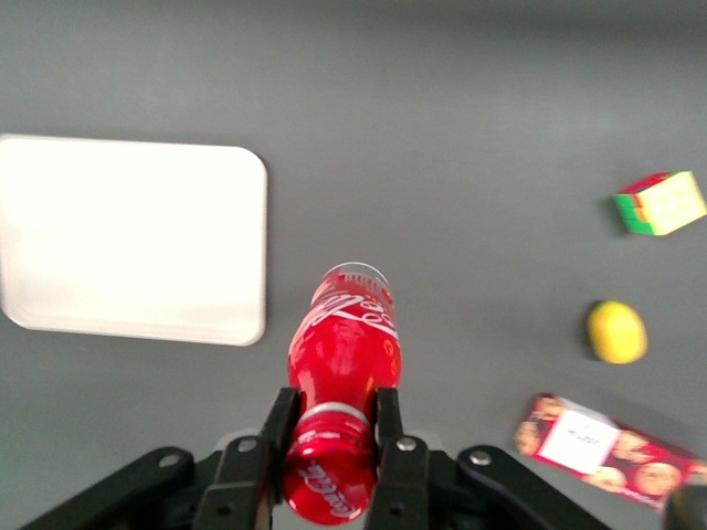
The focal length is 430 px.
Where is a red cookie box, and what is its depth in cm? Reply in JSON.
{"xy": [563, 435], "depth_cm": 56.1}
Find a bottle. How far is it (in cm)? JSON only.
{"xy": [345, 348], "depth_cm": 15.9}
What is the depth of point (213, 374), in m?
0.610
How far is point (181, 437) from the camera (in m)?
0.630
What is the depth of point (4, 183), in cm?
57.6
